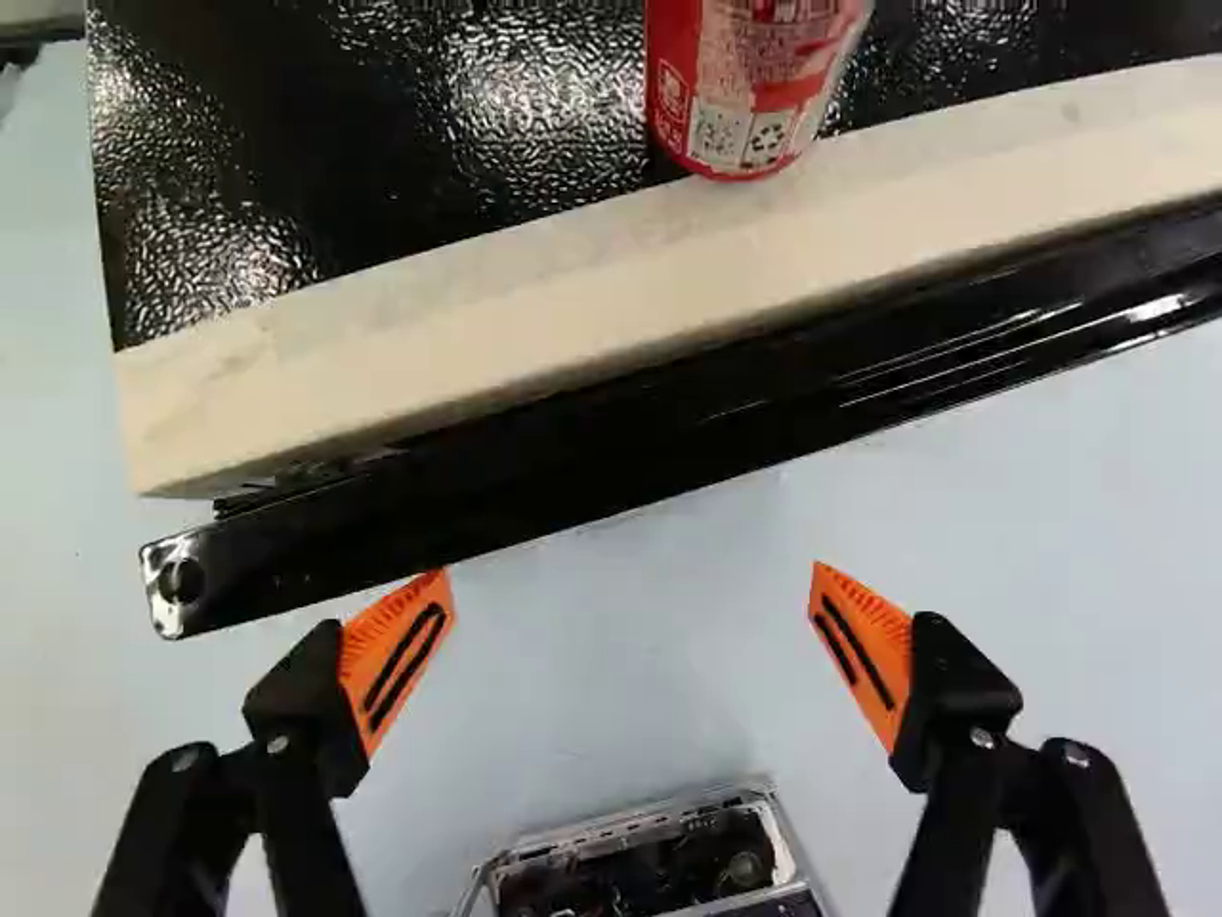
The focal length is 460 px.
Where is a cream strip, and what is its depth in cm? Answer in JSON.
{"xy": [573, 287], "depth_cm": 14.9}
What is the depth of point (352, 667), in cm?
12.2
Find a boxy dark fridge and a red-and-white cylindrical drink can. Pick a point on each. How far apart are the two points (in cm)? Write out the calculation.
Boxy dark fridge: pixel (363, 144), depth ≈ 16.1 cm
Red-and-white cylindrical drink can: pixel (749, 86), depth ≈ 11.6 cm
Difference in the image plane ≈ 12.8 cm
Depth difference = 16.1 - 11.6 = 4.5 cm
Distance = √(difference in the image plane² + depth difference²) = √(12.8² + 4.5²) = 13.6 cm
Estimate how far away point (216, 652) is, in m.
0.932
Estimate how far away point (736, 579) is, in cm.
93.1
